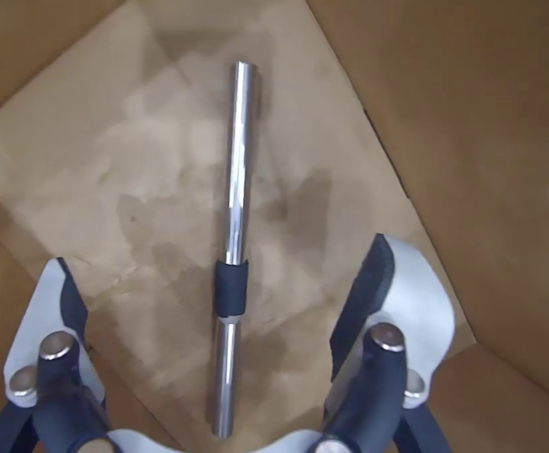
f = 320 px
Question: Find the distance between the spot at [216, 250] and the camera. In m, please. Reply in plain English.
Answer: The camera sees the spot at [216, 250] at a depth of 0.194 m.

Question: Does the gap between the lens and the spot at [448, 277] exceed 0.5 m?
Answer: No

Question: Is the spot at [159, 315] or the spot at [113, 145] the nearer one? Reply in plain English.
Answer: For the spot at [159, 315] versus the spot at [113, 145], closer to the camera is the spot at [113, 145].

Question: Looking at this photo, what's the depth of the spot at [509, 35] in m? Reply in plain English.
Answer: The spot at [509, 35] has a depth from the camera of 0.087 m.

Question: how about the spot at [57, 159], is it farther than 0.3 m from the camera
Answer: No

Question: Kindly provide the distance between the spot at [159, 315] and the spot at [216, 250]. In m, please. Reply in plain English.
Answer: The distance of the spot at [159, 315] from the spot at [216, 250] is about 0.057 m.

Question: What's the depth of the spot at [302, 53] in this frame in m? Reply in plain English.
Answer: The spot at [302, 53] lies at roughly 0.177 m from the camera.

